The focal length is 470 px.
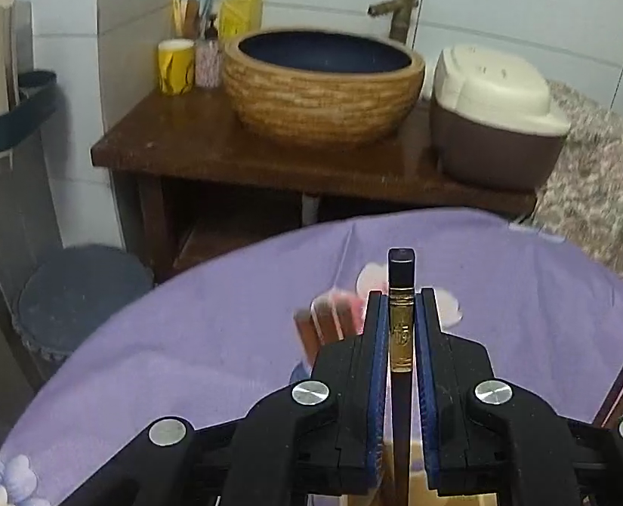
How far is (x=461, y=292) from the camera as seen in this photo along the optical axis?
509 millimetres

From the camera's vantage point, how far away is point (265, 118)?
2.447ft

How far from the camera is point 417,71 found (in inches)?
29.26

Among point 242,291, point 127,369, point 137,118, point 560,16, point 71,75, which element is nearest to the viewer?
point 127,369

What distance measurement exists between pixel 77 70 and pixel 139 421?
64.6cm

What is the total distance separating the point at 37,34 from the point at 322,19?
2.141 feet

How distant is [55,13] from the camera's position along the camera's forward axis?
0.657 metres

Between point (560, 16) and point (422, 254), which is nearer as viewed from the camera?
point (422, 254)

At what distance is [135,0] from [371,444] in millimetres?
943

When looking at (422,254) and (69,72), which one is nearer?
(422,254)

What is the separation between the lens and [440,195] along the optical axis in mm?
725

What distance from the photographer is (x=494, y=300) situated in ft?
1.633

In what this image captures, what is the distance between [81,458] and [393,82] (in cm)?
66.9

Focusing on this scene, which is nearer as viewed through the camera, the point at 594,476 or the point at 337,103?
the point at 594,476

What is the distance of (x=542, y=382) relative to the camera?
0.409m

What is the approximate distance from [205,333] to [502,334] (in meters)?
0.305

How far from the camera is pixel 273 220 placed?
41.63 inches

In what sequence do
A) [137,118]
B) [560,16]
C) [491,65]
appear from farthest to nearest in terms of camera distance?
[560,16]
[137,118]
[491,65]

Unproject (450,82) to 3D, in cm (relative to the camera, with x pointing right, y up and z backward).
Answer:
(20.8, 25.9, -65.0)

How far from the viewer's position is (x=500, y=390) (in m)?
0.077

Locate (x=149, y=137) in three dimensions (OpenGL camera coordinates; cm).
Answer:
(-30.0, 19.7, -78.6)

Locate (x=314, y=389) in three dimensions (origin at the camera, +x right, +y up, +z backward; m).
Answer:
(0.000, -0.025, -0.084)

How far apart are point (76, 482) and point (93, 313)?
0.525 m
